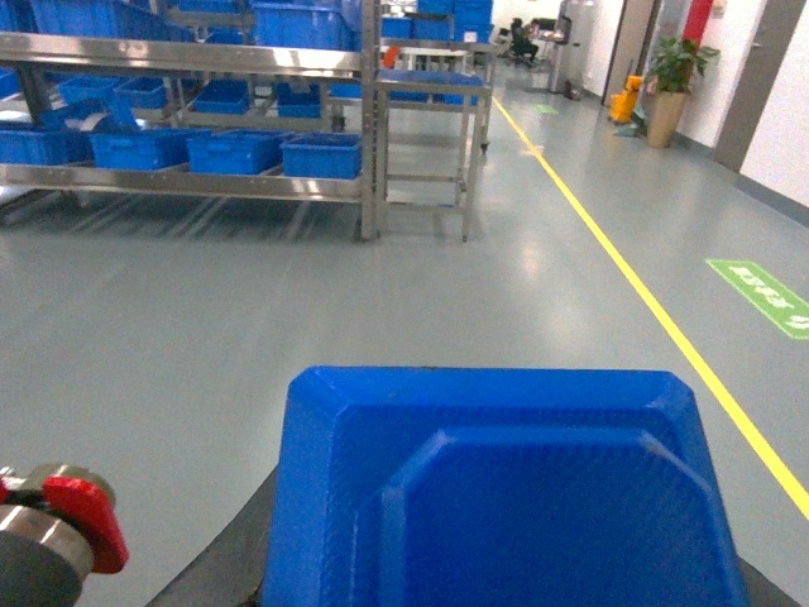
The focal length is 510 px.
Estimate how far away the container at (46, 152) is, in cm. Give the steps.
True span ≈ 14.6 cm
Endpoints: (46, 132), (46, 165)
Apparent span = 165 - 132 = 33 px
Depth = focal length × true span / apparent span = 510 × 14.6 / 33 = 225.6 cm
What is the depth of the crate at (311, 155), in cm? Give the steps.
True span ≈ 35.8 cm
Endpoints: (283, 154), (360, 157)
Apparent span = √((360 - 283)² + (157 - 154)²) = 77 px
Depth = focal length × true span / apparent span = 510 × 35.8 / 77 = 237.1 cm
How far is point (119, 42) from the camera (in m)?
2.092
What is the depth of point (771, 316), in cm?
225.4
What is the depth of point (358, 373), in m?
0.069
